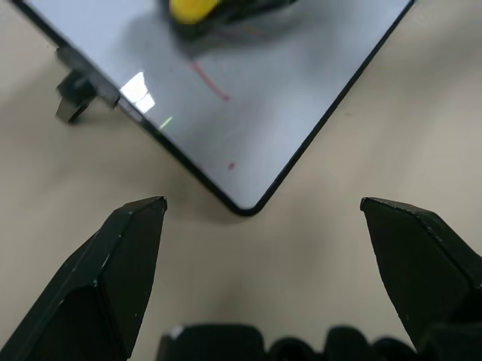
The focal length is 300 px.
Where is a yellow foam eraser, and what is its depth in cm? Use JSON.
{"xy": [188, 11], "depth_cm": 12.7}
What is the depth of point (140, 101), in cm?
14.6
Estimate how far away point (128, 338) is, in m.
0.069
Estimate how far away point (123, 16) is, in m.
0.145
